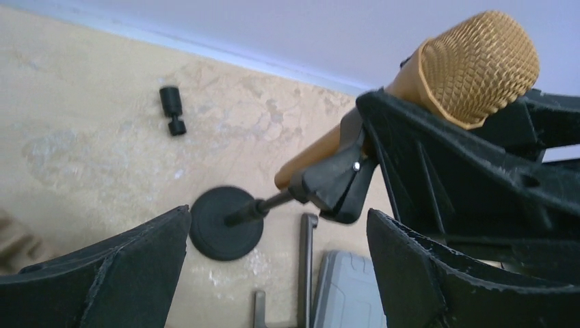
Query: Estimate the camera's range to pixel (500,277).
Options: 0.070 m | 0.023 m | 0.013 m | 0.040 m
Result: 0.070 m
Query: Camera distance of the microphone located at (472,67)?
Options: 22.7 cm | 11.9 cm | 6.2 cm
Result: 11.9 cm
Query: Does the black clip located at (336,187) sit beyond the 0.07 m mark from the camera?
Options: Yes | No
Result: Yes
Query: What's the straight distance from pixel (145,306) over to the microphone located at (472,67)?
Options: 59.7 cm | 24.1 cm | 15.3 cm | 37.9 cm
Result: 15.3 cm
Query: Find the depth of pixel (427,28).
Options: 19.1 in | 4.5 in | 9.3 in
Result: 19.1 in
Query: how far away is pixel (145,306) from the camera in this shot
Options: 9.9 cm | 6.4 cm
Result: 9.9 cm
